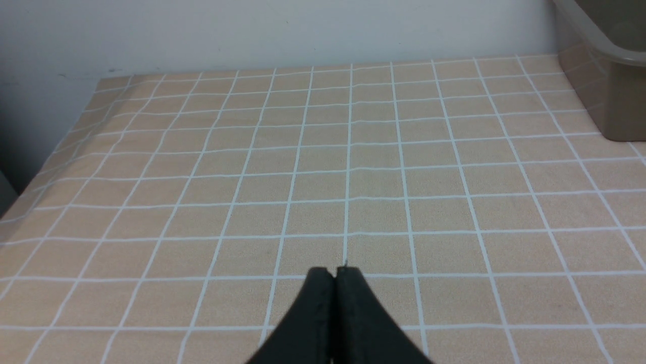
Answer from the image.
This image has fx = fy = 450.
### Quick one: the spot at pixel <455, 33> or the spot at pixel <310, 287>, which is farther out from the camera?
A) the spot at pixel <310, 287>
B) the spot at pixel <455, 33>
B

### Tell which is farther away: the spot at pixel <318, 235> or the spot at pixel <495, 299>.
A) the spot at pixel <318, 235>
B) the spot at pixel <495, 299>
A

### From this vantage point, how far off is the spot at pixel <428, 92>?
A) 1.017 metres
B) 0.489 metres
B

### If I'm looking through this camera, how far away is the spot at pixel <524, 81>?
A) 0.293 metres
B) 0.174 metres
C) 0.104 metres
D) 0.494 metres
D

